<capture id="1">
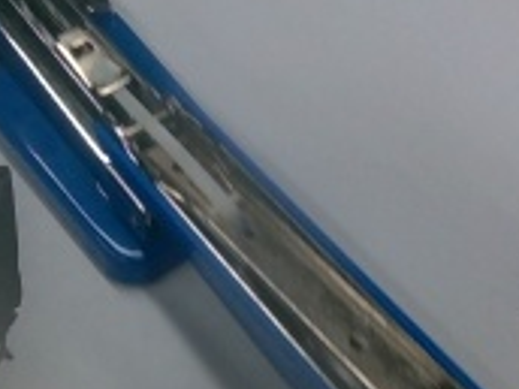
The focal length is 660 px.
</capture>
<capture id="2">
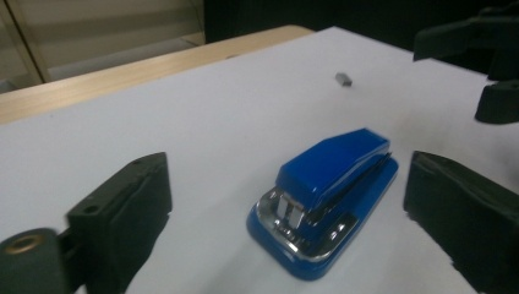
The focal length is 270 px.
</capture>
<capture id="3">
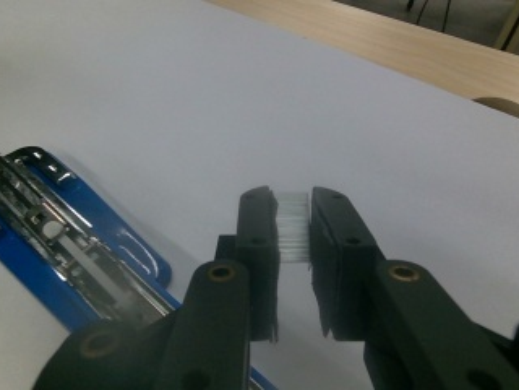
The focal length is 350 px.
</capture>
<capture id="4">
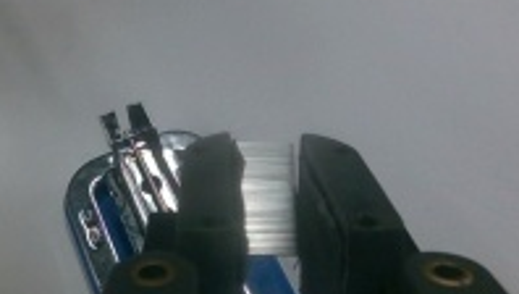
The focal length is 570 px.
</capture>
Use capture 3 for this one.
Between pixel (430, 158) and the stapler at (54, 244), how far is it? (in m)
0.200 metres.
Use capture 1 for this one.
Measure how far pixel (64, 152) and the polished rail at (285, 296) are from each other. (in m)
0.081 metres.
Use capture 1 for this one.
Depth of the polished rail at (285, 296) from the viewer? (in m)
0.138 metres.
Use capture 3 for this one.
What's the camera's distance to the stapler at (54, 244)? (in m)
0.154 metres.
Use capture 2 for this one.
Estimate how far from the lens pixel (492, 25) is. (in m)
0.192 metres.
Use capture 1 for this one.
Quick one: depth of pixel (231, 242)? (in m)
0.146 metres.
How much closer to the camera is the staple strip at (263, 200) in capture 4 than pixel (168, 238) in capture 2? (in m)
0.063 metres.
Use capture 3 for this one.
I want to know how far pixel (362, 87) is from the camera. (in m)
0.246 metres.
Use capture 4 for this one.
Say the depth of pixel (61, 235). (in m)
0.196 metres.
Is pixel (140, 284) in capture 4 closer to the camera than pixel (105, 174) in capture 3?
Yes.
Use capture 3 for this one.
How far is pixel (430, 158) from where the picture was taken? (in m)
0.204 metres.
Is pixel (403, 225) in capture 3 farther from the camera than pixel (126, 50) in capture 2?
No.
